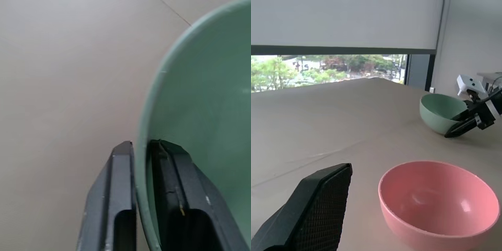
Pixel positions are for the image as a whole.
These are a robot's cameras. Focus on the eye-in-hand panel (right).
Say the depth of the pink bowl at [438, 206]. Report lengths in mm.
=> around 315 millimeters
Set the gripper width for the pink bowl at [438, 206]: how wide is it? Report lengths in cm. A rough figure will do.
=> around 13 centimeters
